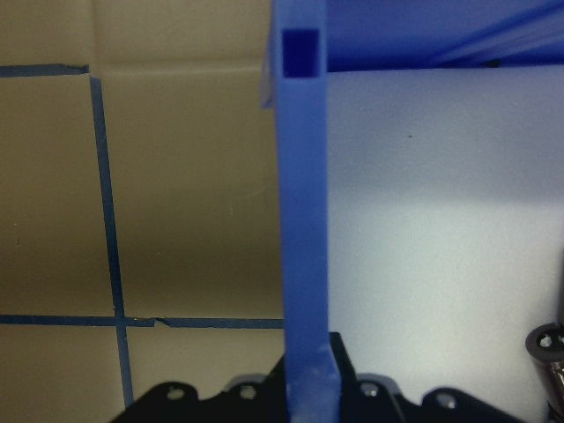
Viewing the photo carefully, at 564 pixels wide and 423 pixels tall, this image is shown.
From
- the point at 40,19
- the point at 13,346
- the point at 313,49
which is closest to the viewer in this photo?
the point at 313,49

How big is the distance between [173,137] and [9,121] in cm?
15.5

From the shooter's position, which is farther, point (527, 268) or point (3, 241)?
point (3, 241)

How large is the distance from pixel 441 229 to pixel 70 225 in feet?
1.099

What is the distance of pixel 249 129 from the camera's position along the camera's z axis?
36.1 centimetres

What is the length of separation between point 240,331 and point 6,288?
23.8cm

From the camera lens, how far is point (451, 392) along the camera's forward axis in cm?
11.0

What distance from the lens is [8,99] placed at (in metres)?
0.371

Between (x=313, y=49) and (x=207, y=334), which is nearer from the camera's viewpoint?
(x=313, y=49)

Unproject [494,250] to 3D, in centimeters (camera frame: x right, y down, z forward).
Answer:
(16.5, 3.2, 32.2)

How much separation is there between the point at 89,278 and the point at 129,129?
0.150 m

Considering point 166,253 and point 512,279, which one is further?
point 166,253

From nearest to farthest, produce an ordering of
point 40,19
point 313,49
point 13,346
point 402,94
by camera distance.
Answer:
point 313,49 → point 402,94 → point 40,19 → point 13,346

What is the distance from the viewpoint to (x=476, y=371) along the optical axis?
0.343m

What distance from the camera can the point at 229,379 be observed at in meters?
0.406

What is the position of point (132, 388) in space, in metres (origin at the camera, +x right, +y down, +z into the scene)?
(-0.156, 0.181, 0.415)

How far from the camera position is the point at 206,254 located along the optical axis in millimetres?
384

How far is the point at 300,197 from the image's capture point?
0.100 meters

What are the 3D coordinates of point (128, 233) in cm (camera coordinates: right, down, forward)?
(-14.9, 2.1, 38.6)

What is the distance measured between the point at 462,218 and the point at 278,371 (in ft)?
0.790

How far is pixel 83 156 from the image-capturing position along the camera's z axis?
376 millimetres

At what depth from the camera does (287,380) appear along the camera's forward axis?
4.32 inches

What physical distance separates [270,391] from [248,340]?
29.4cm
